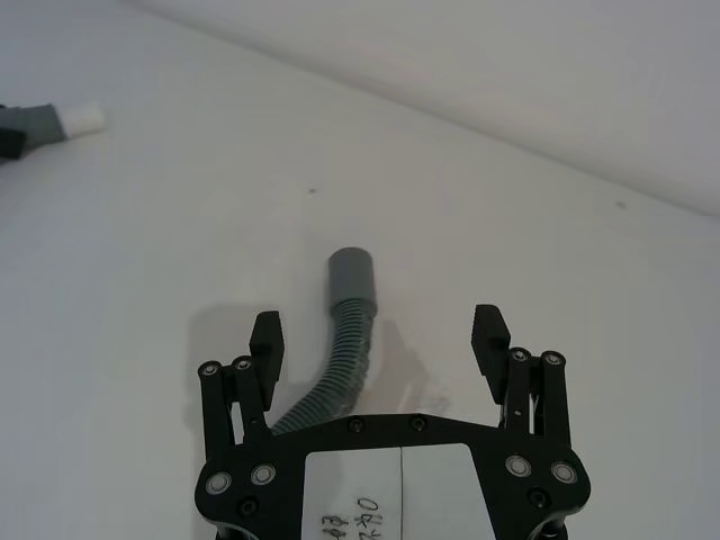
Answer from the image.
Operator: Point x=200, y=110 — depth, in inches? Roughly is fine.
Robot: 14
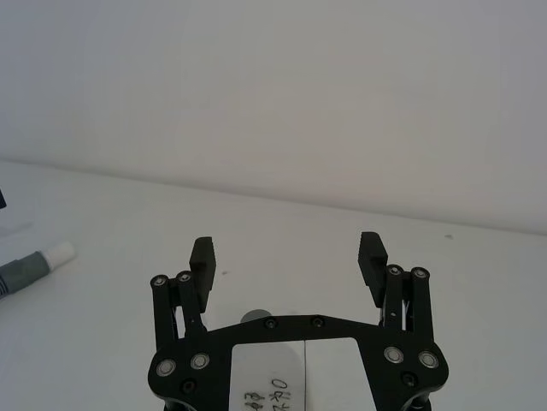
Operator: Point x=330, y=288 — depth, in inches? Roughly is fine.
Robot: 14
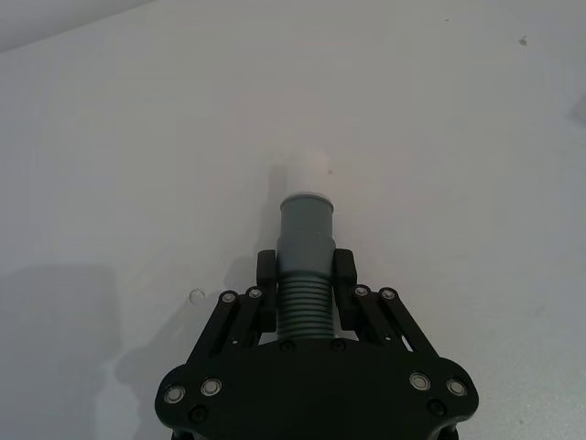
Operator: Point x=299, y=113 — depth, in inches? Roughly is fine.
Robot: 9
